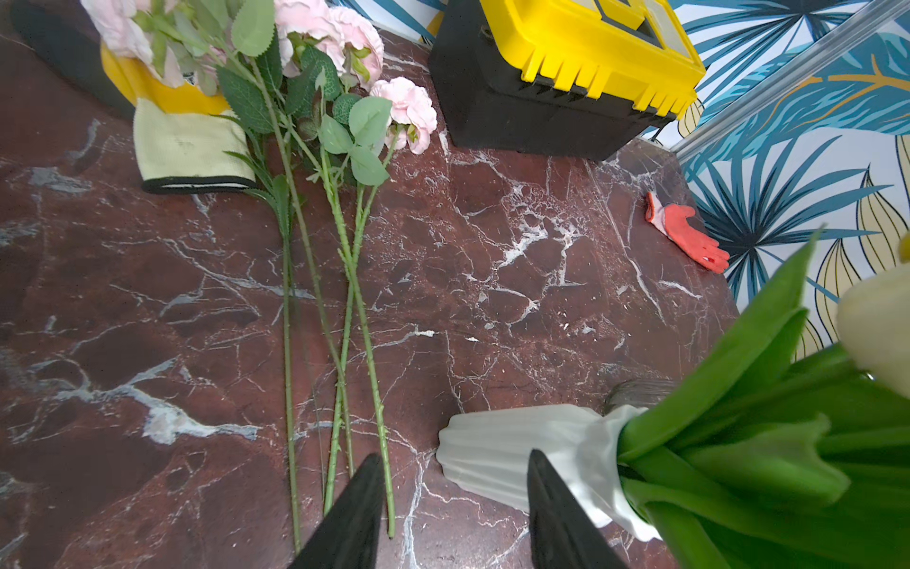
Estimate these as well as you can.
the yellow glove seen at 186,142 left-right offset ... 21.9 centimetres left
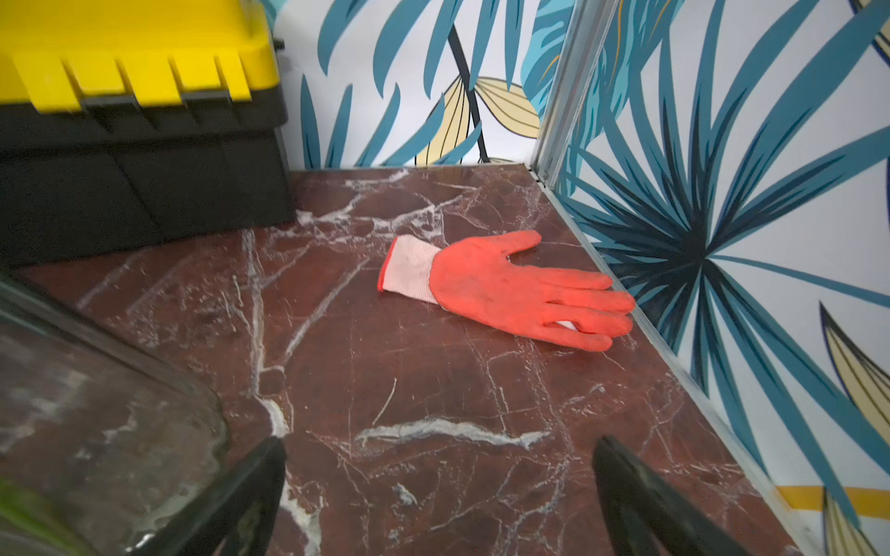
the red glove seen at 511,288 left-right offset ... 6.6 centimetres right
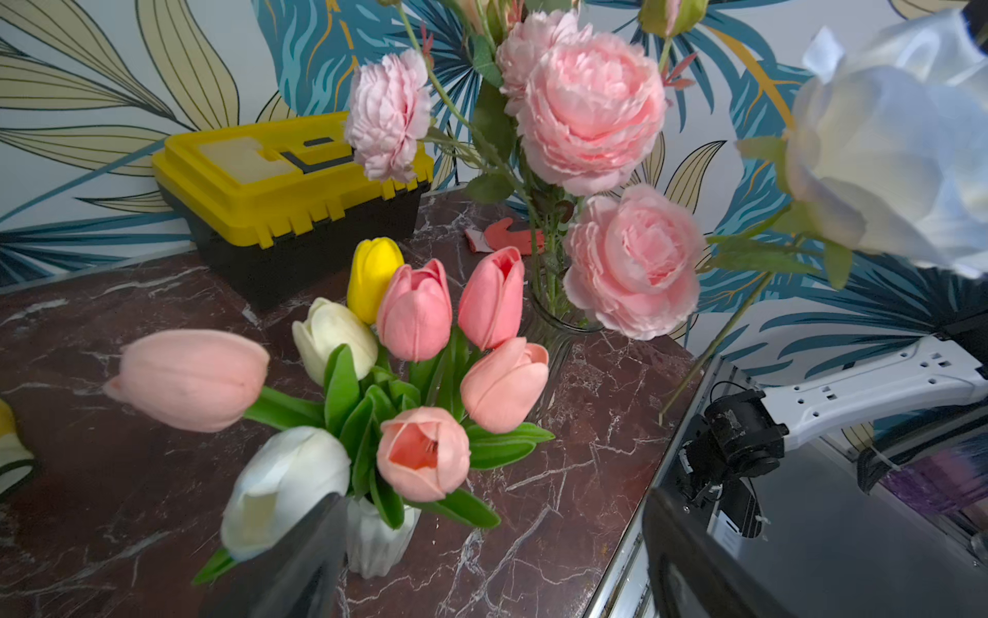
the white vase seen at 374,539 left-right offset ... 8.7 centimetres left
